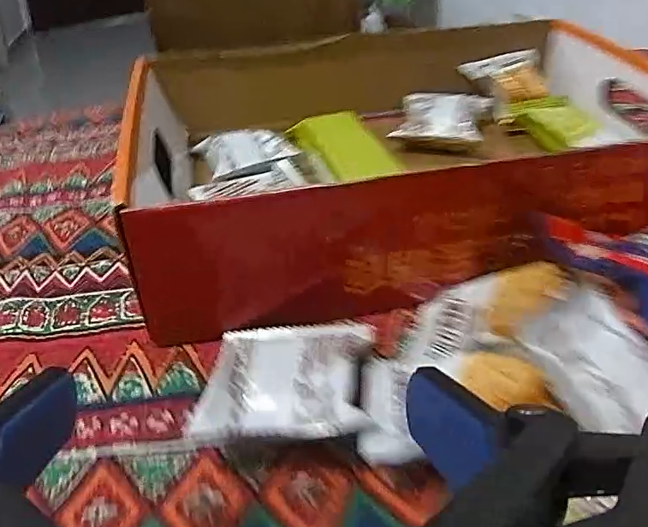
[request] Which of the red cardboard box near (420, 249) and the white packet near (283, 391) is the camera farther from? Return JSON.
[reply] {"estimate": "red cardboard box"}
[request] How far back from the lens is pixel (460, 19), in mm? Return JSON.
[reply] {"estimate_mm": 1765}
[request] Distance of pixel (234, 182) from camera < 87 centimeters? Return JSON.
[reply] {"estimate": true}
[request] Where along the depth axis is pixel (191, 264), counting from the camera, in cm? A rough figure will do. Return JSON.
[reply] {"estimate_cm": 25}
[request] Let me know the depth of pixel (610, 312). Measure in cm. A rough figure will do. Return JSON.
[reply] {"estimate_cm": 22}
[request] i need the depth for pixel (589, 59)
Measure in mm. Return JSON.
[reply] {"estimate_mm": 425}
